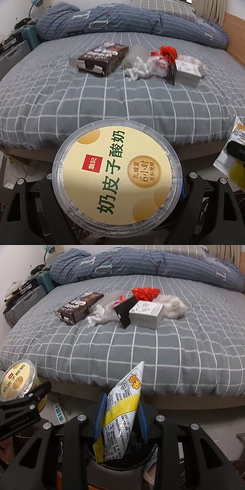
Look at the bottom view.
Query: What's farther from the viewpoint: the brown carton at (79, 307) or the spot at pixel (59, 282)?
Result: The spot at pixel (59, 282)
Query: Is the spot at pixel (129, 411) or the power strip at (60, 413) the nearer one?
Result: The spot at pixel (129, 411)
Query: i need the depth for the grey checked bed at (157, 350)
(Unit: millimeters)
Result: About 220 millimetres
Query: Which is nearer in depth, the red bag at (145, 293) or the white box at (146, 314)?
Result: The white box
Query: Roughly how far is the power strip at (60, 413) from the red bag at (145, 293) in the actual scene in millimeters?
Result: About 823 millimetres
